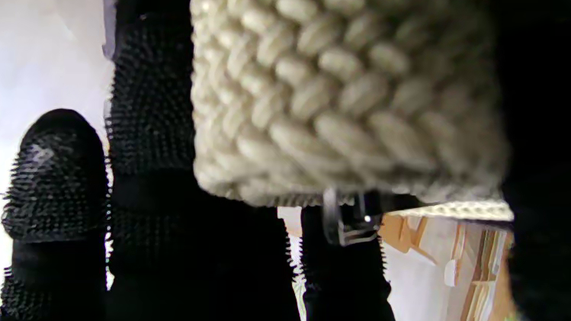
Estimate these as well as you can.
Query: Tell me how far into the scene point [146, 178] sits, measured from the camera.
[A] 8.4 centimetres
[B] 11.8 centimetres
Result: [A] 8.4 centimetres
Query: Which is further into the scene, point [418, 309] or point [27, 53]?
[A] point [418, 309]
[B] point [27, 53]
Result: [A] point [418, 309]
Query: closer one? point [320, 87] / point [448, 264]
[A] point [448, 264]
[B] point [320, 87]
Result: [B] point [320, 87]
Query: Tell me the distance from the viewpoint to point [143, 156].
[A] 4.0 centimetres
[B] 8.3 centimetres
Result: [B] 8.3 centimetres
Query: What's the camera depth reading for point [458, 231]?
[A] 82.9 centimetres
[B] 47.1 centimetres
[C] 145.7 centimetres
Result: [A] 82.9 centimetres
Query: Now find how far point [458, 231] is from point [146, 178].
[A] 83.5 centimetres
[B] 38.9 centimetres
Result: [A] 83.5 centimetres
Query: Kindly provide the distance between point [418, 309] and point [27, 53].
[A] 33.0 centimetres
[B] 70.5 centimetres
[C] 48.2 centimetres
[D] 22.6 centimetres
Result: [B] 70.5 centimetres
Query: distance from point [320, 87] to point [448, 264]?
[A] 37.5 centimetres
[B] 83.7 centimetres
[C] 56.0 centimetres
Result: [B] 83.7 centimetres
